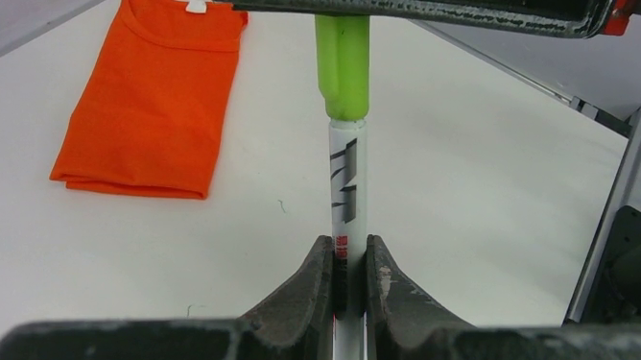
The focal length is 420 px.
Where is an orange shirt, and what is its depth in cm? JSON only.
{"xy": [142, 137], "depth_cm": 44.2}
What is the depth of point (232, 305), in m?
0.383
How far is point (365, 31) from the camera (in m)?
0.091
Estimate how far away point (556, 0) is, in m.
0.085
